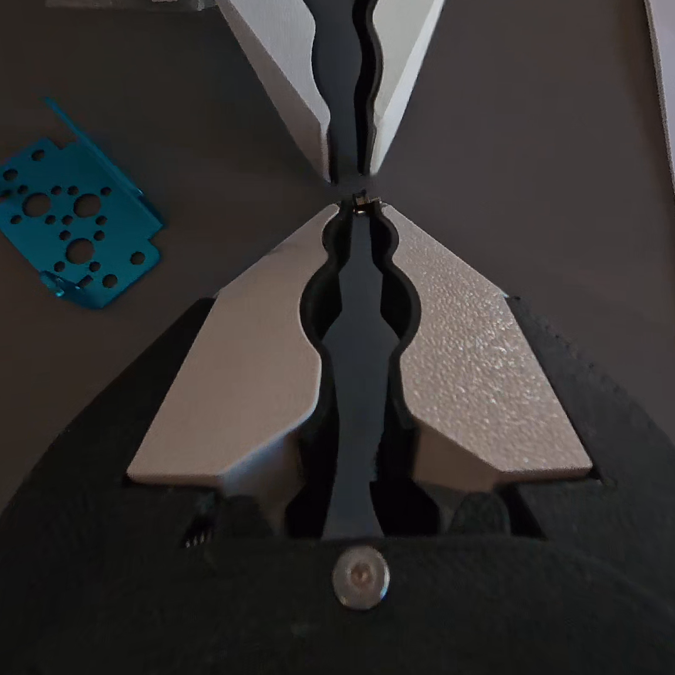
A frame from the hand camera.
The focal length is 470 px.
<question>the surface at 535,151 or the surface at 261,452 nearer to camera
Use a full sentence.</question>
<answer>In this photo, of the surface at 535,151 and the surface at 261,452, the one closer to the camera is the surface at 261,452.</answer>
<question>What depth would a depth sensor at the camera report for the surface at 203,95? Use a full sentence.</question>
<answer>From where the picture was taken, the surface at 203,95 is about 6.1 inches away.</answer>
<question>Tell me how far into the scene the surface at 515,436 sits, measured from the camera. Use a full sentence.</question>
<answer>The surface at 515,436 sits 2.8 inches from the camera.</answer>
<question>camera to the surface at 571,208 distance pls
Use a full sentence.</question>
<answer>The z-distance from the camera to the surface at 571,208 is 6.1 inches.</answer>
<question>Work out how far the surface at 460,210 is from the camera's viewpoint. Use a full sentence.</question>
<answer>The surface at 460,210 lies at roughly 6.1 inches from the camera.</answer>
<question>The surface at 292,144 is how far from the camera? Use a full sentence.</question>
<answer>The camera's distance to the surface at 292,144 comes out to 6.1 inches.</answer>
